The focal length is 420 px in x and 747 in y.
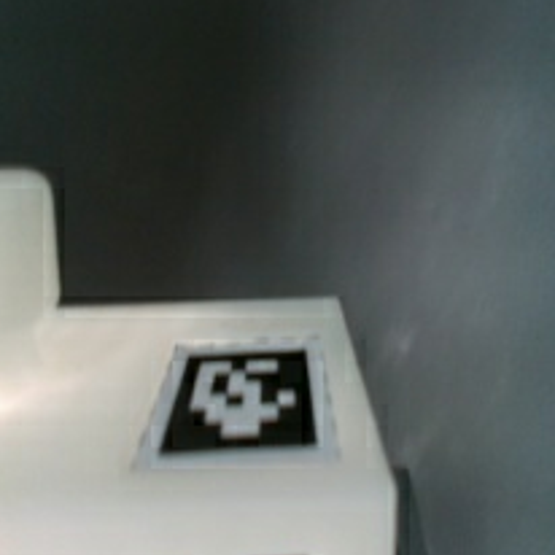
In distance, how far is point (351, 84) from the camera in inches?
5.53

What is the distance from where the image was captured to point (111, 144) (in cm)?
13.7

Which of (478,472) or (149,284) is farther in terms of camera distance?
(478,472)

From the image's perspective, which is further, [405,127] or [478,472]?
[478,472]

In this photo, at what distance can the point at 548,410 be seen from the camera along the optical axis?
0.17 m

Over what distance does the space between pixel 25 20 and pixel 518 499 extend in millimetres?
205

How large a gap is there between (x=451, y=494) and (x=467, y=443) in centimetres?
1.4

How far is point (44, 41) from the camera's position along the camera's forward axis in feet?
0.43

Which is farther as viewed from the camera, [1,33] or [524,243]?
[524,243]

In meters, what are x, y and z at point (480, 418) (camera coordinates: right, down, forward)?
(0.080, 0.031, 0.167)

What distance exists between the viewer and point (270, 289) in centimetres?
15.0

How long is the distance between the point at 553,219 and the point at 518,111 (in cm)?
2.8

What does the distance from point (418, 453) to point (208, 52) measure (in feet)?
0.38

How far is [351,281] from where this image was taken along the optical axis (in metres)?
0.15

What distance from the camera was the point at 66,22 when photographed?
0.13m

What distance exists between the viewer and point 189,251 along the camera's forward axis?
14.5 centimetres

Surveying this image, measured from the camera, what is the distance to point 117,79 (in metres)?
0.13

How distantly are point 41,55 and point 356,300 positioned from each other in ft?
0.37

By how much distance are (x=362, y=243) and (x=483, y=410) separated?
65mm

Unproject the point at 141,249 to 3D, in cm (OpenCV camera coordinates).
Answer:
(-4.6, -0.5, 14.3)

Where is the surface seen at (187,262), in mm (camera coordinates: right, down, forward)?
(-31, -3, 146)
